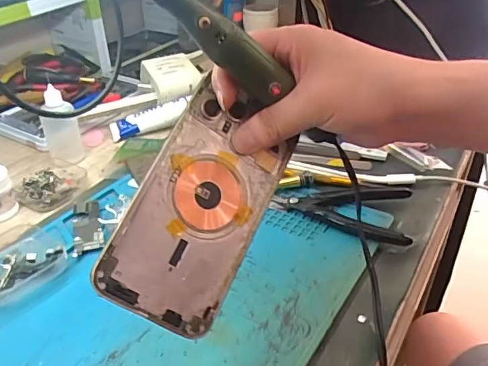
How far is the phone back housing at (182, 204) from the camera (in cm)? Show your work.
Opposite edges: (251, 108), (137, 314)
Real size ≈ 14.5 cm
Apparent size = sqrt((251 - 137)^2 + (314 - 108)^2) = 235 px
Focal length ≈ 460 px
Depth = focal length * real size / apparent size = 460 * 14.5 / 235 = 28.4 cm
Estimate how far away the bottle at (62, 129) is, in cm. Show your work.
Opposite edges: (48, 83), (71, 164)
Real size ≈ 8.8 cm
Apparent size = sqrt((71 - 48)^2 + (164 - 83)^2) = 84 px
Depth = focal length * real size / apparent size = 460 * 8.8 / 84 = 48.2 cm
